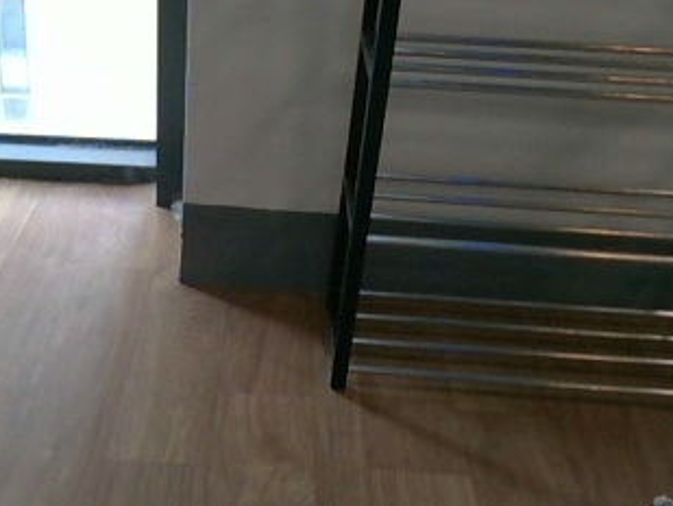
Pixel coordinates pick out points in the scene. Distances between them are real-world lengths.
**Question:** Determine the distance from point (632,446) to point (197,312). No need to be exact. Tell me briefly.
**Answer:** Close to 521 millimeters.

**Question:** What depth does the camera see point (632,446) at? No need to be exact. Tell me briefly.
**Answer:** Around 932 millimeters.

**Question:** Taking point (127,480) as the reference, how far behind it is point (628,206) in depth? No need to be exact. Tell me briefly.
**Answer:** I'd say 394 millimeters.

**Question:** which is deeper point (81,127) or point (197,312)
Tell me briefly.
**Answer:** Point (81,127) is deeper.

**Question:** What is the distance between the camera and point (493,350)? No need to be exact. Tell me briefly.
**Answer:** I'd estimate 1052 millimeters.

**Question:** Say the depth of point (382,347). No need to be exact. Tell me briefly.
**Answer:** Somewhere near 1061 millimeters.

